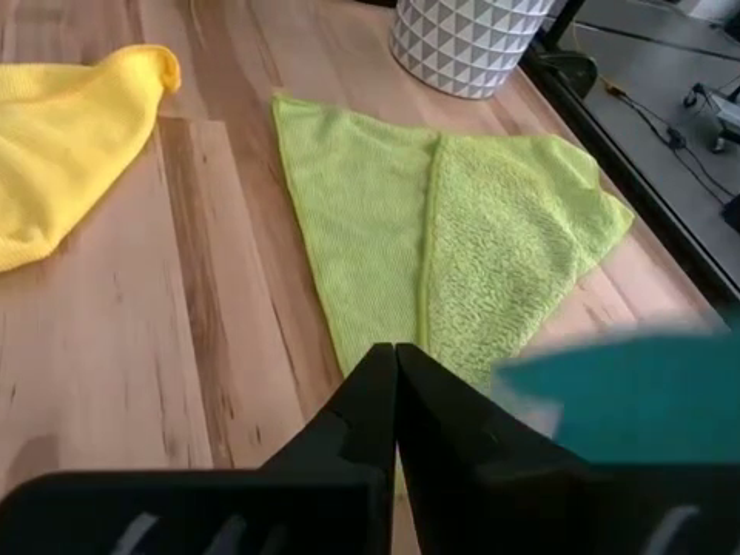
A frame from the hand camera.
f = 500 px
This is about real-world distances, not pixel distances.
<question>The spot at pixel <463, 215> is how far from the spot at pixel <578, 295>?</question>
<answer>approx. 10 centimetres</answer>
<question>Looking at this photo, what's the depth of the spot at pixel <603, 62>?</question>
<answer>approx. 318 centimetres</answer>
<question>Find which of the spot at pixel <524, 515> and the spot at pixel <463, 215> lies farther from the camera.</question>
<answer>the spot at pixel <463, 215></answer>
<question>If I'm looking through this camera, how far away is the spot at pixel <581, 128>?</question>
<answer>approx. 52 centimetres</answer>
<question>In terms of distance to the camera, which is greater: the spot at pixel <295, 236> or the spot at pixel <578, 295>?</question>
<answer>the spot at pixel <578, 295></answer>
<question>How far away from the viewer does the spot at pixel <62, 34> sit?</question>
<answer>approx. 35 centimetres</answer>
